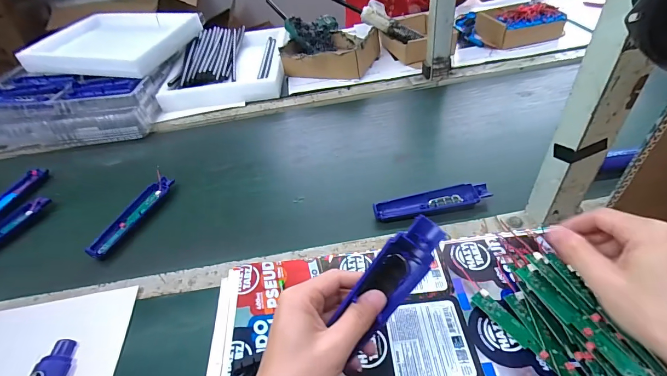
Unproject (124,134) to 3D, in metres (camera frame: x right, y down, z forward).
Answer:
(-0.459, -0.117, 0.759)

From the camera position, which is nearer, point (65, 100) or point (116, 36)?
point (65, 100)

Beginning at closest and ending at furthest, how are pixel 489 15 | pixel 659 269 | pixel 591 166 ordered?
1. pixel 659 269
2. pixel 591 166
3. pixel 489 15

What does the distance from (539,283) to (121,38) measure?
1.17 m

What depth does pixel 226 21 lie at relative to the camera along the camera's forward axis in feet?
6.85

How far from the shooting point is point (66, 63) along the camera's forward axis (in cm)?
84.2

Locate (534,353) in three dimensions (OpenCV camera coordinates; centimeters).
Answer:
(19.9, 16.4, 34.2)

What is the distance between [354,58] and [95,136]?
23.50 inches

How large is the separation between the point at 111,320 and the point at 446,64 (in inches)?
30.27

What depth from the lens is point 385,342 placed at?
1.220 feet

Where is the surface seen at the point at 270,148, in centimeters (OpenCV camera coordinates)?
(-13.0, -8.0, 70.9)

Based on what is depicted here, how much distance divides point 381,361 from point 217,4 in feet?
7.66

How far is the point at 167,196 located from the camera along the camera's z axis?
0.60 metres

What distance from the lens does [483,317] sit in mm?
380

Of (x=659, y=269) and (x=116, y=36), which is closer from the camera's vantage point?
(x=659, y=269)

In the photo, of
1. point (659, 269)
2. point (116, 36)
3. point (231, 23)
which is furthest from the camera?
point (231, 23)

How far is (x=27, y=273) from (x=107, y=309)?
0.868 feet

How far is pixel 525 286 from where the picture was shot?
0.38 meters

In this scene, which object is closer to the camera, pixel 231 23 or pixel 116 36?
pixel 116 36

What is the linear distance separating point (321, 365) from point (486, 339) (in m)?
0.21

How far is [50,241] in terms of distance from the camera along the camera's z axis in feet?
2.08

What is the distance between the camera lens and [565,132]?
0.39 m

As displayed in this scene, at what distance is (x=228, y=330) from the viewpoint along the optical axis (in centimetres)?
39.9
